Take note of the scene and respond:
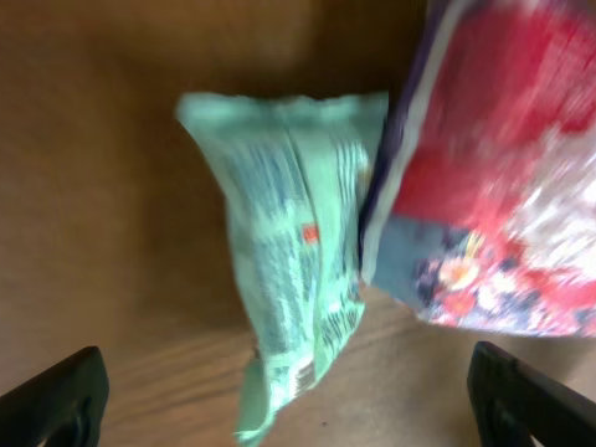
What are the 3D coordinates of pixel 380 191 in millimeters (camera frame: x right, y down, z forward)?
(28, -11, 140)

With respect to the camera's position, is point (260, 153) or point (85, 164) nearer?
point (260, 153)

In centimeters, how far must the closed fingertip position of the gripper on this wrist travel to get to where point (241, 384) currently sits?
10.6

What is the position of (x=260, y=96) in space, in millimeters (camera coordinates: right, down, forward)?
(-15, -49, 154)

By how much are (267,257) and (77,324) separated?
0.088 m

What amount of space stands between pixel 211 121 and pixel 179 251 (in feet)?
0.206

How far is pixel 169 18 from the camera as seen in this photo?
5.34 inches

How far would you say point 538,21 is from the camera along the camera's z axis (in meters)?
0.114

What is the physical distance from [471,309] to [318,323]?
5.8 cm

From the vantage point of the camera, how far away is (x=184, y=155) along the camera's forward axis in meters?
0.150

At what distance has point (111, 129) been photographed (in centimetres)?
13.9

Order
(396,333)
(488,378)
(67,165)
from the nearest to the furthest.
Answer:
(488,378)
(67,165)
(396,333)

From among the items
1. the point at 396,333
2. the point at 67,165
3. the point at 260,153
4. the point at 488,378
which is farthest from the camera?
the point at 396,333

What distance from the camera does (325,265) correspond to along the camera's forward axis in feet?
0.444

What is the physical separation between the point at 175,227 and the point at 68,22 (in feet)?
0.251

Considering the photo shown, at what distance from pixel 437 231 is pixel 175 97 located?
10.2 centimetres

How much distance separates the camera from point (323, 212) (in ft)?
0.422

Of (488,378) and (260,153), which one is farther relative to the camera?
(260,153)

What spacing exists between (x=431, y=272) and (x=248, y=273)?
6.1cm

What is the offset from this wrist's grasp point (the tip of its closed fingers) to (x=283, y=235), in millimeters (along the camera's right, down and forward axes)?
(-2, -30, 28)

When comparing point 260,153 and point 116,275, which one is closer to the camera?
point 260,153

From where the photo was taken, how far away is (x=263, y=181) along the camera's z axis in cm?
11.7

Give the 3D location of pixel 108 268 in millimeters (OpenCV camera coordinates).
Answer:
(-72, 17, 152)

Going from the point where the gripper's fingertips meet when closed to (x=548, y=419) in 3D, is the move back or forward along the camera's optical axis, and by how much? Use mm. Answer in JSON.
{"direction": "back", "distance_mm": 30}

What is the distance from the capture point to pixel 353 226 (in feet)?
0.466

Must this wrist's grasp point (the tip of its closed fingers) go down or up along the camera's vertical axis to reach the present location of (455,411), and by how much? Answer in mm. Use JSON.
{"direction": "down", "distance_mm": 85}

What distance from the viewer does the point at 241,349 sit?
0.603 feet
